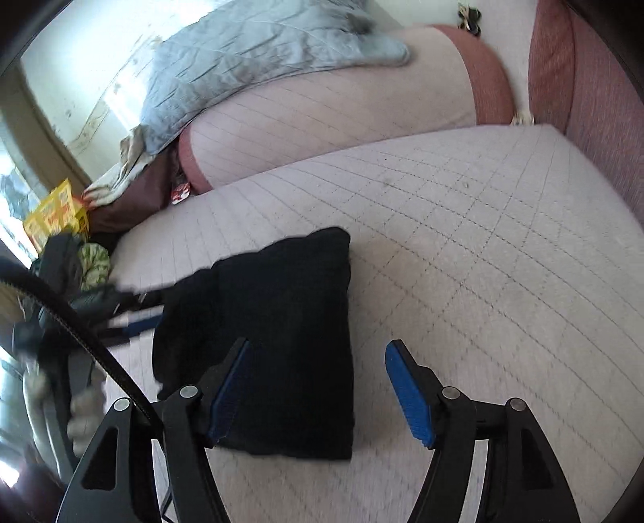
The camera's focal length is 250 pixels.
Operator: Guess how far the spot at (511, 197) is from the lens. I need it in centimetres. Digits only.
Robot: 22.4
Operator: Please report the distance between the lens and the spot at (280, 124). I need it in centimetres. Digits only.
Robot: 44.2
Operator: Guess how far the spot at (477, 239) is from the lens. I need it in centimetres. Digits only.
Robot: 20.9
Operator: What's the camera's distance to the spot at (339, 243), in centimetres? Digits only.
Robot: 21.0
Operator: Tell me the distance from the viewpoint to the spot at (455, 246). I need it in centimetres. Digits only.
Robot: 21.4
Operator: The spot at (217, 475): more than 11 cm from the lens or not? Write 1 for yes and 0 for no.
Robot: 1
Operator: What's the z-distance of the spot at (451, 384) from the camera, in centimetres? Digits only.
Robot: 14.4
